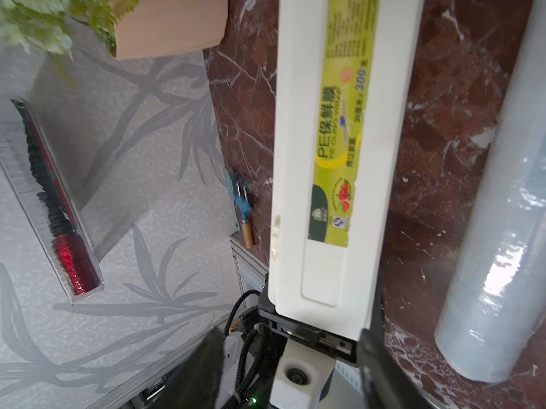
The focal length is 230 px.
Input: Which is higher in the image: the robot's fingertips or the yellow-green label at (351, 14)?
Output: The yellow-green label at (351, 14).
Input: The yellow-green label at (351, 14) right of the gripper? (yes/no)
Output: Yes.
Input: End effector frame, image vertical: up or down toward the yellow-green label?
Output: Up.
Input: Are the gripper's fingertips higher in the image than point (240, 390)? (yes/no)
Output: Yes.
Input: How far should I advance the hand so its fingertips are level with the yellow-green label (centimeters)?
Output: About 10.1 centimetres.
